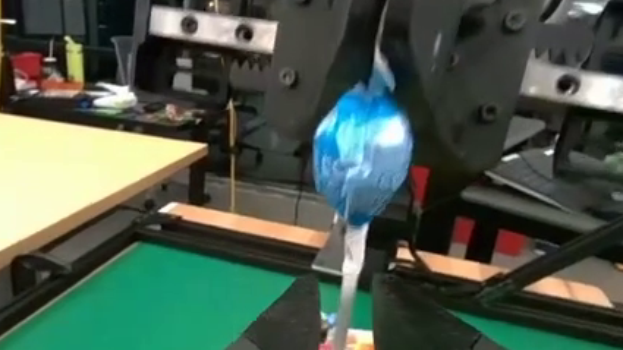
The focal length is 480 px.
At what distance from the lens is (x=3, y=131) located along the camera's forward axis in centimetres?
113.6

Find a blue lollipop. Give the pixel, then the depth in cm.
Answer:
(364, 138), 9.2 cm

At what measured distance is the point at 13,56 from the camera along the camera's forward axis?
7.456ft

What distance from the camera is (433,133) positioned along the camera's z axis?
117mm

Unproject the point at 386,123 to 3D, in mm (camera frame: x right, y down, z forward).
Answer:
(14, -10, 93)

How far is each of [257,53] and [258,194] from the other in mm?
3205

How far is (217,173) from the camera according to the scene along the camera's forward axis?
9.321 feet

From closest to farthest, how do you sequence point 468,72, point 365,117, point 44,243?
point 365,117 → point 468,72 → point 44,243

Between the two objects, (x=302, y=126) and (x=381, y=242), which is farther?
(x=381, y=242)

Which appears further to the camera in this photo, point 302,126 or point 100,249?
point 100,249

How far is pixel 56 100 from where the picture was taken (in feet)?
6.580

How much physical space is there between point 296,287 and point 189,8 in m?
0.115

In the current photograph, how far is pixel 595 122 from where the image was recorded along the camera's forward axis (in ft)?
0.507

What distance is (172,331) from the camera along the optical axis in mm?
509

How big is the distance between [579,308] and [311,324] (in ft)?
2.255

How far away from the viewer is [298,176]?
3.512 meters

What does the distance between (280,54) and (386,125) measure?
0.198 feet

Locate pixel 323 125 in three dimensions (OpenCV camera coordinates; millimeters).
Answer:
(2, -10, 96)
